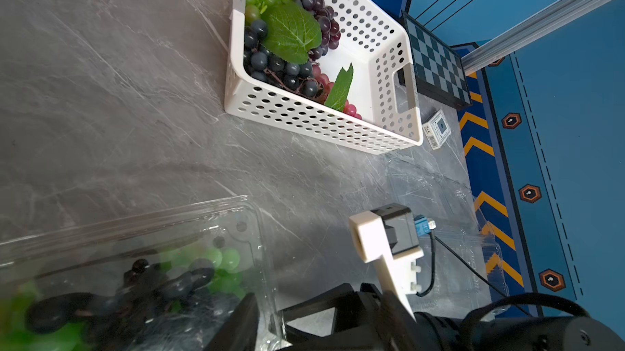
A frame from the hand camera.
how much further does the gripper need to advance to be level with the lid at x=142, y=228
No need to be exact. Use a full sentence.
The approach-axis offset between the TCP and the lid at x=142, y=228 is 96 millimeters.

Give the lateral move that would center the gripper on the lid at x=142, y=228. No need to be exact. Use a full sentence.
Taken left-right from the claw, the lid at x=142, y=228 is located 155 millimeters left.

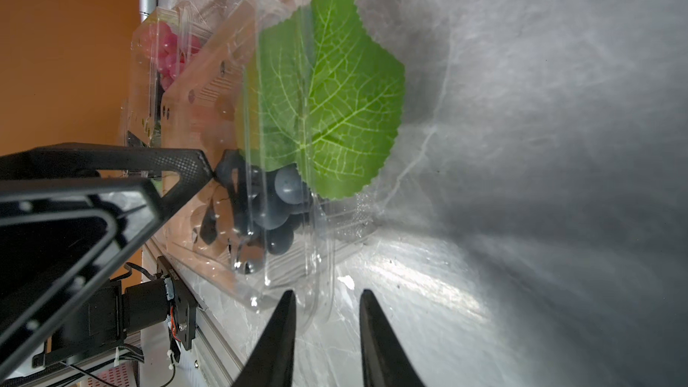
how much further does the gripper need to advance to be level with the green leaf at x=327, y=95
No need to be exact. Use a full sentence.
The approach-axis offset between the TCP and the green leaf at x=327, y=95 is 29 millimeters.

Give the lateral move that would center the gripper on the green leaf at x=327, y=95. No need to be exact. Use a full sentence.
Taken left-right from the claw, the green leaf at x=327, y=95 is located 1 millimeter left.

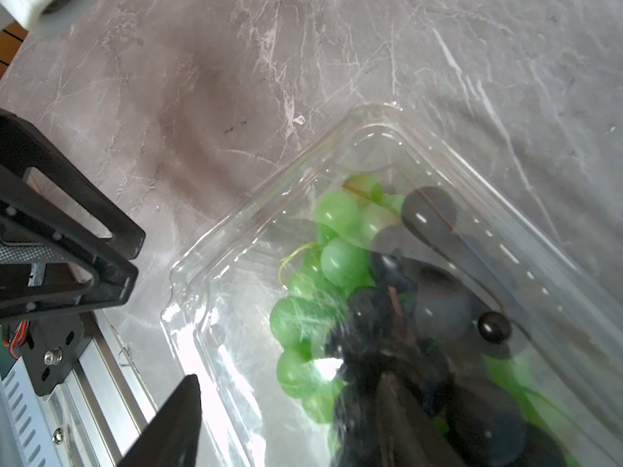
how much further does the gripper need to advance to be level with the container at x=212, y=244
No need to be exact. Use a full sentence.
The approach-axis offset between the TCP and the container at x=212, y=244 is 133 millimeters.

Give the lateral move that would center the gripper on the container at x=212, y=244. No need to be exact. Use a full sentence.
Taken left-right from the claw, the container at x=212, y=244 is located 54 millimeters left.

